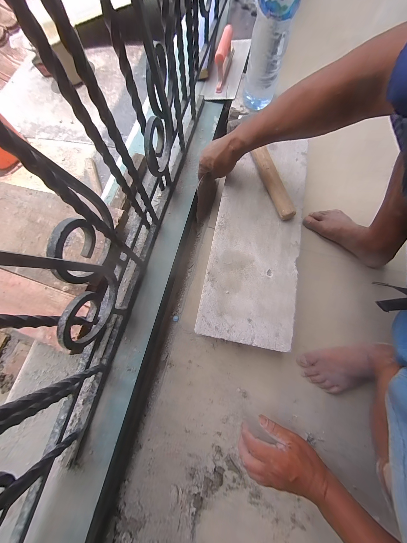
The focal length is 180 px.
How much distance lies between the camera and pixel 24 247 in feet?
1.287

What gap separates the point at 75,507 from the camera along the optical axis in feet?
1.016

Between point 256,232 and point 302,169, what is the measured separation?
220mm

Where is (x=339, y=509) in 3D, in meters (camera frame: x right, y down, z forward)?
(0.192, 0.337, 0.261)

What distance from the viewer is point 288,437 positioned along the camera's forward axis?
323 mm

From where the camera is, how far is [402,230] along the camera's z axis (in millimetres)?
379

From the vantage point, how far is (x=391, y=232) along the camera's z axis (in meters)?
0.392

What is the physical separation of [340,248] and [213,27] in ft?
2.441

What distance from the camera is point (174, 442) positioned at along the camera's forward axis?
1.322 feet

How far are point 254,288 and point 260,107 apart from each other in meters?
0.512

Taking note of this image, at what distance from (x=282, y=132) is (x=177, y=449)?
2.164ft

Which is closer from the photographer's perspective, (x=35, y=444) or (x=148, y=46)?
(x=148, y=46)

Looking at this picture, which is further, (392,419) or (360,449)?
(360,449)

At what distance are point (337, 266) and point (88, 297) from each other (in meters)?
0.582

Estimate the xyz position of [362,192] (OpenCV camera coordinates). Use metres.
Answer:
(0.455, -0.226, 0.530)

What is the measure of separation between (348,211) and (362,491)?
0.658 m

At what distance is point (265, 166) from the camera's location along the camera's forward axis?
0.437 m

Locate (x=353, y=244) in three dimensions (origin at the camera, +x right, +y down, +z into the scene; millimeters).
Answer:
(375, -68, 462)

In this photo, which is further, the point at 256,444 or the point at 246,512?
the point at 246,512

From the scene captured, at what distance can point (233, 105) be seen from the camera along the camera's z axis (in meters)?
0.522

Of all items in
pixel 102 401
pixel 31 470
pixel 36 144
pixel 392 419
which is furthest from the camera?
pixel 36 144

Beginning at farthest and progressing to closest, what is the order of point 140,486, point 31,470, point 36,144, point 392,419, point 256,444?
point 36,144 > point 140,486 > point 256,444 > point 31,470 > point 392,419

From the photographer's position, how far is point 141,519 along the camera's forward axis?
36.7 centimetres
